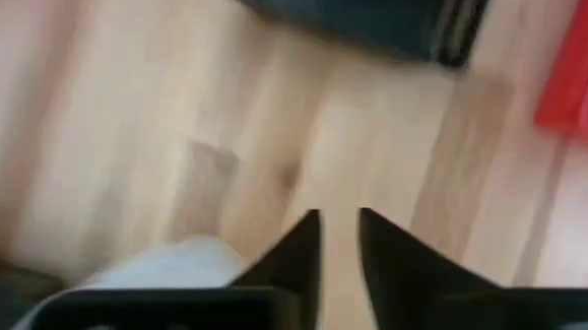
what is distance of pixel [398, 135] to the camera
approx. 0.249 m
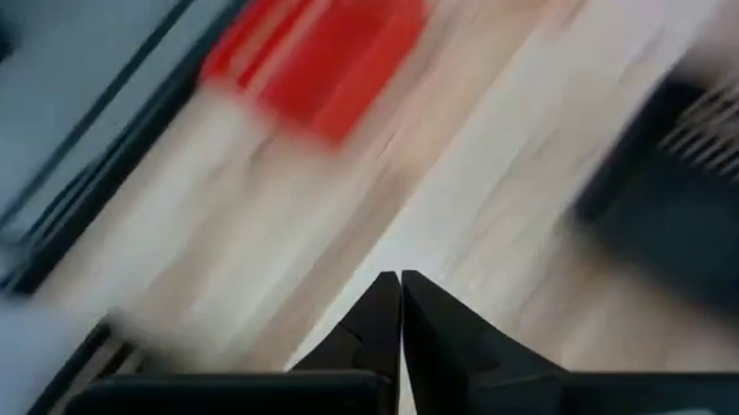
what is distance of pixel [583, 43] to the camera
approx. 0.304 m
